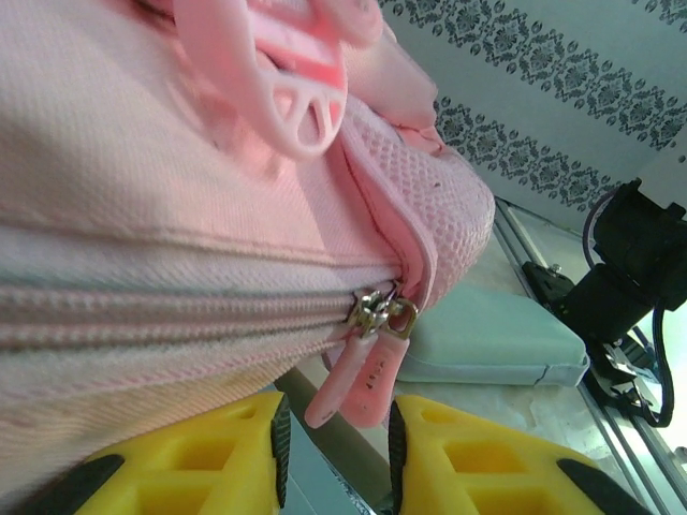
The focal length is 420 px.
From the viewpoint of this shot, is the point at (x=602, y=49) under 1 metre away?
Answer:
yes
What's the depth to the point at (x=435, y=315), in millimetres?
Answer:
263 millimetres
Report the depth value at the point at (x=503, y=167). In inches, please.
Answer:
26.3 inches
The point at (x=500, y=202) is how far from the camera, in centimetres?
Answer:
68.4 centimetres
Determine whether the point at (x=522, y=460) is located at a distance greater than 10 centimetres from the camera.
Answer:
no
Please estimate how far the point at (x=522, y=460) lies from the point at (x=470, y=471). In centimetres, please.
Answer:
1.2 centimetres
